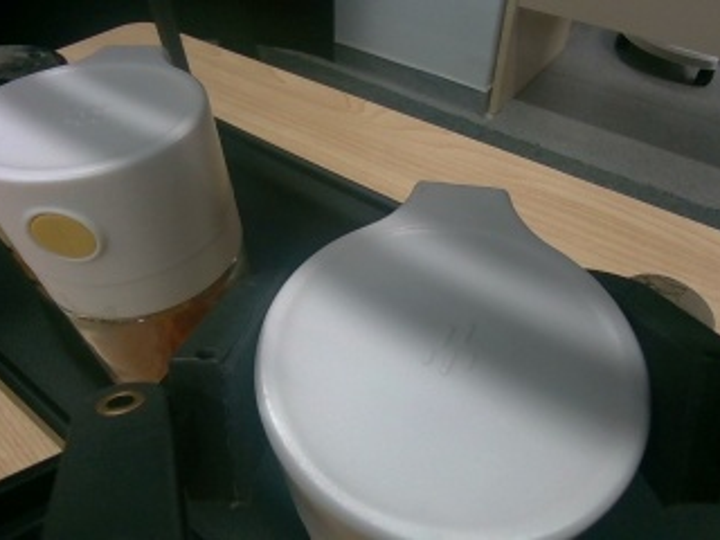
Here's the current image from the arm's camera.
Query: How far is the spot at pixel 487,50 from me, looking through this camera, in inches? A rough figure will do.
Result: 55
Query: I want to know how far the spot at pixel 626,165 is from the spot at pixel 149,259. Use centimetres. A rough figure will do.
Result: 152
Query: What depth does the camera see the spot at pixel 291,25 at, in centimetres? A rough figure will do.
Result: 169
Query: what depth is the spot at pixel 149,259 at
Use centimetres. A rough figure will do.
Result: 15
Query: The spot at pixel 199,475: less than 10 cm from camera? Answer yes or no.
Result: yes
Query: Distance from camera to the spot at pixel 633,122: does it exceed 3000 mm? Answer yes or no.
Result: no
